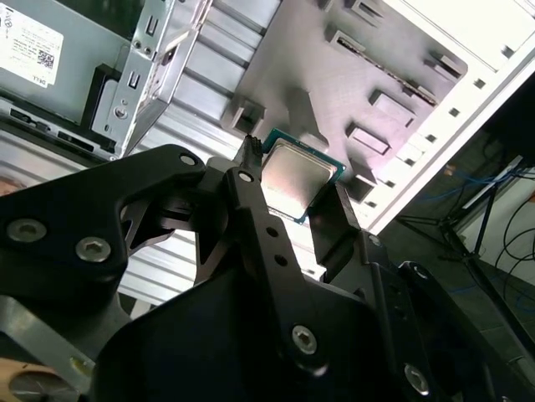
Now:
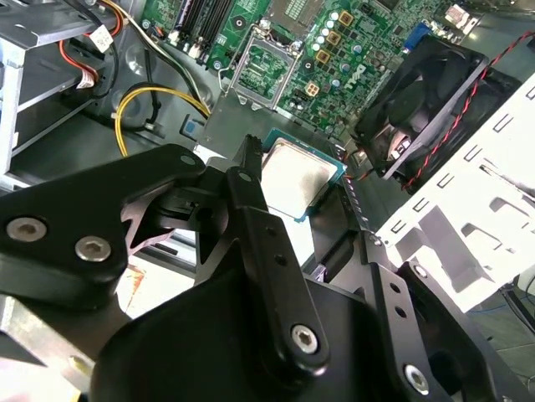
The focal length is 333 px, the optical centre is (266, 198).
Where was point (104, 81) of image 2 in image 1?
out of view
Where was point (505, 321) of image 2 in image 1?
[480, 301]
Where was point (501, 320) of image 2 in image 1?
[477, 300]
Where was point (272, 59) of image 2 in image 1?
out of view
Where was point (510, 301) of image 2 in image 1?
[471, 269]
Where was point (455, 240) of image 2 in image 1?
[305, 116]
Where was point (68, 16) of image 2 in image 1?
out of view
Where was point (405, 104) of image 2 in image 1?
out of view
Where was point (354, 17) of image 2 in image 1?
out of view
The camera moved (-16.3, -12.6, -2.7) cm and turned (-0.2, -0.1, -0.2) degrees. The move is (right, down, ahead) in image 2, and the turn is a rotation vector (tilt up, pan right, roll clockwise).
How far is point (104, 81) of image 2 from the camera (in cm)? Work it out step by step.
In image 1: out of view, so can't triangulate
Estimated depth: about 33.5 cm
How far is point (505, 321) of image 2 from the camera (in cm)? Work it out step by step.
In image 1: (480, 301)
Lens distortion: small
Corrected for the turn = (480, 301) rotated by (0.2, 0.1, 0.2) degrees = (480, 301)
Disparity in x = 480 - 505 = -25 px
Pixels from centre = 480 - 266 = 214 px
Depth = (focal length * move right - pixels from centre * move ahead) / disparity = (333 * (-16.3) - 214 * (-2.7)) / (-25) = (-5427.9 - (-577.8)) / (-25) = -4850.1 / (-25) = 194.0 cm
